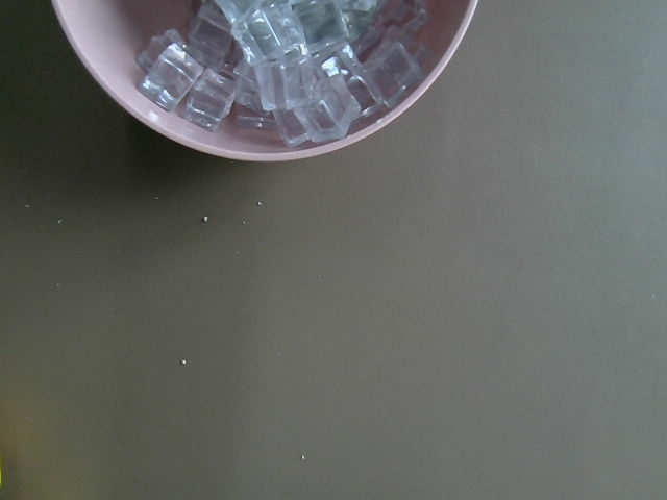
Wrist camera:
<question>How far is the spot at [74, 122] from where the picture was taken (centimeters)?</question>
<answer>31.8 cm.</answer>
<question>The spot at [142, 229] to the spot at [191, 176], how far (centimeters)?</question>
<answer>4.9 cm.</answer>
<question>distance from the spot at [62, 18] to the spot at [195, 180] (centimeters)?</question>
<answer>12.4 cm.</answer>
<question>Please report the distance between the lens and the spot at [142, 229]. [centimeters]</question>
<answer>32.4 cm.</answer>
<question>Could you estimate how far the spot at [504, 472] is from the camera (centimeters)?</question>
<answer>33.9 cm.</answer>
